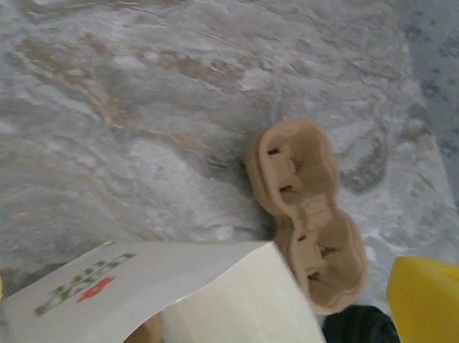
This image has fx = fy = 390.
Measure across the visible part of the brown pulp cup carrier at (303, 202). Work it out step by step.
True size ≈ 21.5 cm
Edges: (278, 123), (338, 311)
Size in the image = √((338 − 278)² + (311 − 123)²) = 197 px
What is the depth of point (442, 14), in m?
0.702
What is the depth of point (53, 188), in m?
0.391
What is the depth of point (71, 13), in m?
0.436
